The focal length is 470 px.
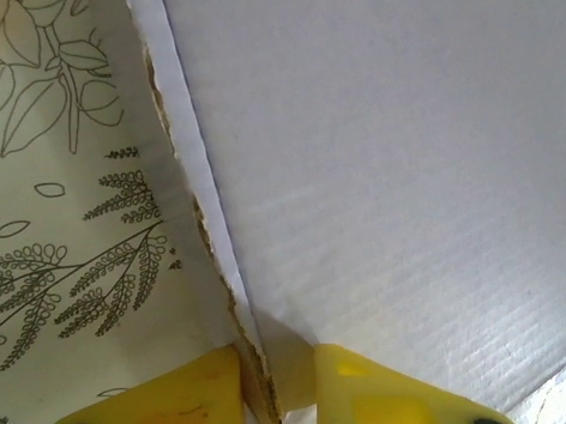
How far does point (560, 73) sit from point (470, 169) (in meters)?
0.053

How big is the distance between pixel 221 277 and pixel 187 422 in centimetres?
3.0

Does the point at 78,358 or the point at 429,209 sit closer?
the point at 78,358

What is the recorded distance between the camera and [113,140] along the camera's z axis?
0.097 meters

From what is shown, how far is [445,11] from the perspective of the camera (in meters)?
0.123

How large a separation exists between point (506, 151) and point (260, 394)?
3.92 inches

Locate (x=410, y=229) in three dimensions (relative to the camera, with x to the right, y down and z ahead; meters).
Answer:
(0.033, 0.004, 0.121)

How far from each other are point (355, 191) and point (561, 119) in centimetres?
8.7

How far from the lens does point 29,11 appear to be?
8.6cm

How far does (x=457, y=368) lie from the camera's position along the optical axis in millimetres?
134

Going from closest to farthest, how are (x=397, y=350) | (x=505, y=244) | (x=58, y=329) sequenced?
(x=58, y=329) < (x=397, y=350) < (x=505, y=244)

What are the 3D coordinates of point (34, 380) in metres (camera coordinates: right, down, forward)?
(-0.052, 0.035, 0.096)

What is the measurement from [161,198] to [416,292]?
6.9cm

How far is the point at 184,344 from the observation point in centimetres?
11.2

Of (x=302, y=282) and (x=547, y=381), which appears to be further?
(x=547, y=381)

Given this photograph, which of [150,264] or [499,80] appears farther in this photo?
[499,80]

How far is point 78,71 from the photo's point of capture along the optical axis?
3.60 inches

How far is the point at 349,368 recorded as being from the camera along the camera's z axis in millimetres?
83

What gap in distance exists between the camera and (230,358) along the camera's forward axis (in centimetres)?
8.6

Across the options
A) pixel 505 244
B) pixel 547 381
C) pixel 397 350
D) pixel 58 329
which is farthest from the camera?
pixel 547 381

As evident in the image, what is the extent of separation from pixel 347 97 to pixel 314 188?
24 millimetres

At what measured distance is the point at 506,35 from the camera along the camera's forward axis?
0.444ft

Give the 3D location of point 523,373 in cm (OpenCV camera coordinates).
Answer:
(7.7, 5.2, 15.3)
